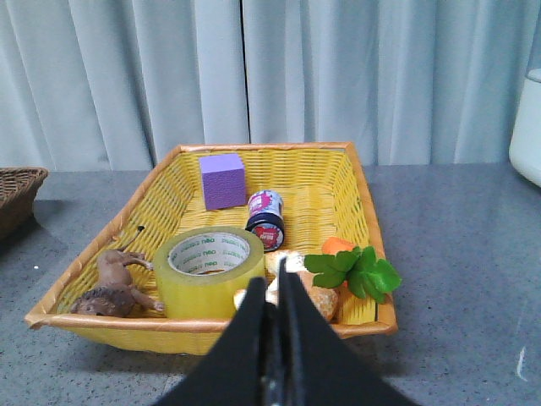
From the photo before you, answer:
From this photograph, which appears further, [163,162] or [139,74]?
[139,74]

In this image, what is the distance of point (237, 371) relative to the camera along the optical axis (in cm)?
7.1

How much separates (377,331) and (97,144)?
26.47 inches

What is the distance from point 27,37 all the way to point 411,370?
77.2 cm

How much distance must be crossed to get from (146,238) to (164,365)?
183mm

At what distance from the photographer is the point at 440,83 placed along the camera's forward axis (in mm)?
723

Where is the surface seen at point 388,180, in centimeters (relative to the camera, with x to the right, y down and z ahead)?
(20.8, -2.2, 71.9)

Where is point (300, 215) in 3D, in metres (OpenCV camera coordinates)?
(0.046, 0.031, 0.583)

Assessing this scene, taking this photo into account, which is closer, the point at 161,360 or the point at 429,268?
the point at 161,360

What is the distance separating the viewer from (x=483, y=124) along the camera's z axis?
74.1 cm

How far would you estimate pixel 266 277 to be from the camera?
41.7 cm

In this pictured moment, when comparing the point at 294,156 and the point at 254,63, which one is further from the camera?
the point at 254,63

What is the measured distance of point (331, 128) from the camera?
0.76 meters

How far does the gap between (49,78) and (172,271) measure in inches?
21.61

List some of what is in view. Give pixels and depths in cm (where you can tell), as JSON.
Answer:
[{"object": "purple block", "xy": [222, 179], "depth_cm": 58.2}, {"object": "small pink-and-black container", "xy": [267, 220], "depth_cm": 49.1}, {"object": "brown toy animal", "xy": [109, 288], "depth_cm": 37.8}, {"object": "tape", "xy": [209, 271]}, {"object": "yellow basket", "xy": [364, 211], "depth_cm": 45.6}]

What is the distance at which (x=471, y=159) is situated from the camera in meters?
0.77

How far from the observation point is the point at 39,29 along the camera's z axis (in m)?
0.72

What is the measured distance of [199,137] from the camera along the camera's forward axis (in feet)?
2.62
